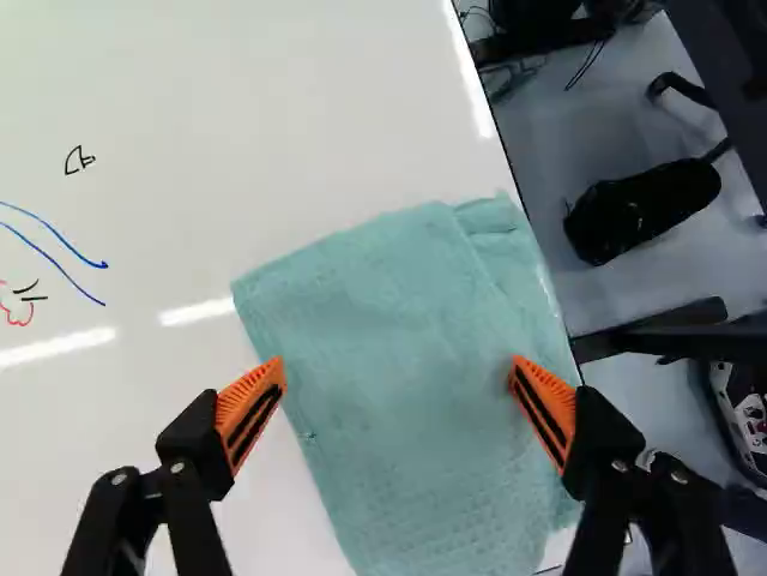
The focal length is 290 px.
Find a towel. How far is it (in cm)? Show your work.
Position in the image: (385, 288)
Opposite edges: (305, 460), (567, 344)
Size in the image = sqrt((567 - 305)^2 + (460 - 344)^2) = 287 px
Actual size ≈ 19.5 cm
Depth = focal length * actual size / size in the image = 290 * 19.5 / 287 = 19.7 cm
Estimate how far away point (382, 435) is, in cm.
18.1
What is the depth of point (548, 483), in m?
0.180
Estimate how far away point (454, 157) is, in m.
0.221
